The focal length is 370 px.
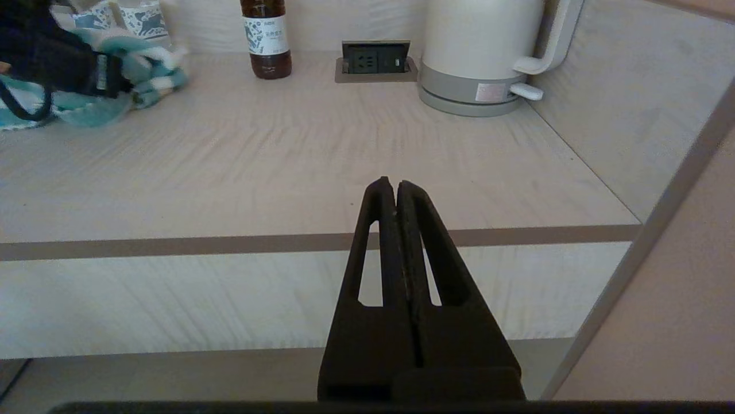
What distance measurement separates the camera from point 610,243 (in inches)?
10.85

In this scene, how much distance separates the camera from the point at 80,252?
26.7cm

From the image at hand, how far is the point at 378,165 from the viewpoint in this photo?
34.6cm

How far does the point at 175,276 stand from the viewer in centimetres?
27.7
